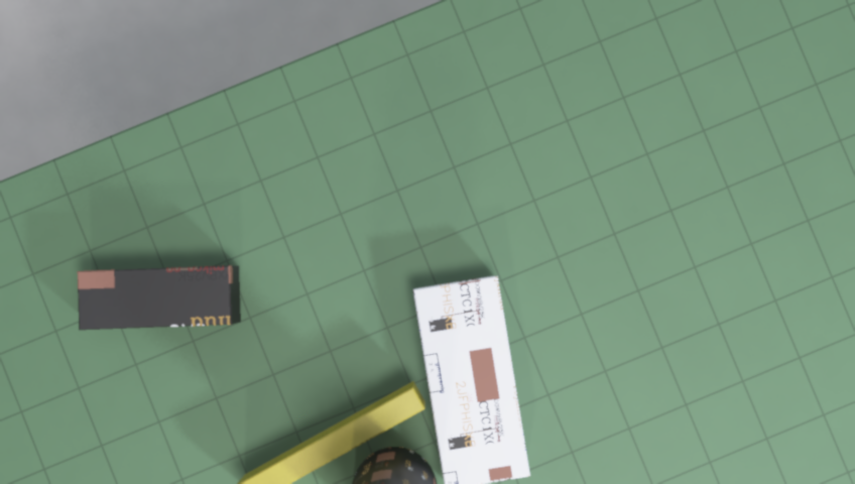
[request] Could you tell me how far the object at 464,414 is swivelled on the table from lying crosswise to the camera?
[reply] 81 deg.
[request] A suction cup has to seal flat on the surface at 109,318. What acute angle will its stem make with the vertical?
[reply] 0 deg.
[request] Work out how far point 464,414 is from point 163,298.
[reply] 19.4 centimetres.
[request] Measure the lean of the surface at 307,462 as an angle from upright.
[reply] 90 deg.
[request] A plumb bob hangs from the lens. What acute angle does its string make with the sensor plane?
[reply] 88 deg.
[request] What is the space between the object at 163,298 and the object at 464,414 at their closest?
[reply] 11.0 centimetres.
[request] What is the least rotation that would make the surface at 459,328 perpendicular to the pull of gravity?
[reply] 0 deg.
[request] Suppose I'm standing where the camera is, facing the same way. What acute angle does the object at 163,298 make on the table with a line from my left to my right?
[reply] 2 deg.
